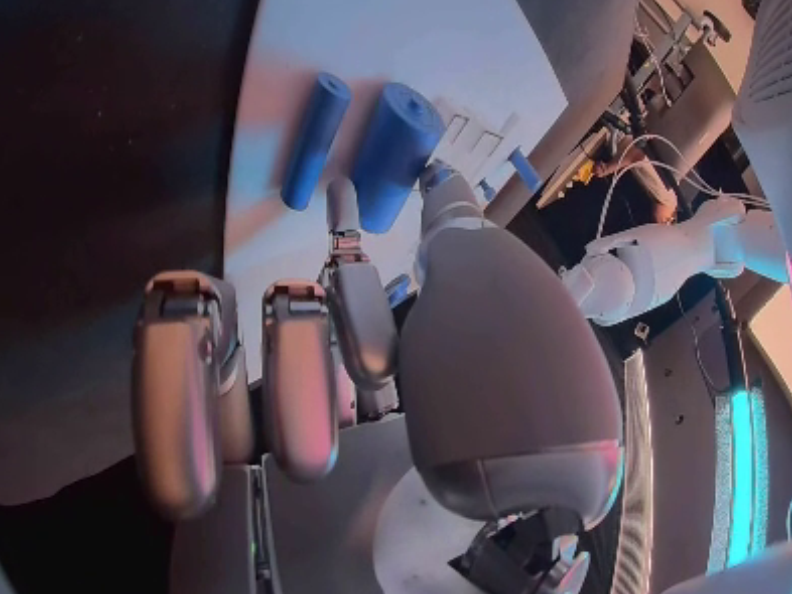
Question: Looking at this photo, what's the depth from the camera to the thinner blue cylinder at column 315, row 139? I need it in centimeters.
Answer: 9.5 centimeters

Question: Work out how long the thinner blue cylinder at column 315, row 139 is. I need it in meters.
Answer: 0.047 meters

